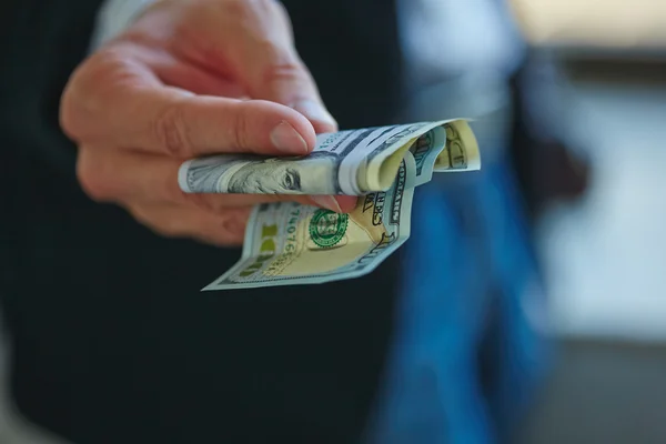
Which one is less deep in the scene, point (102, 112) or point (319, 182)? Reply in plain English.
That's point (319, 182).
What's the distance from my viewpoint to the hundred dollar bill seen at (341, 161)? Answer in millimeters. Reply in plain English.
It's 363 mm away.
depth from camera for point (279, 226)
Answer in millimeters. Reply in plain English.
Estimated at 425 mm.
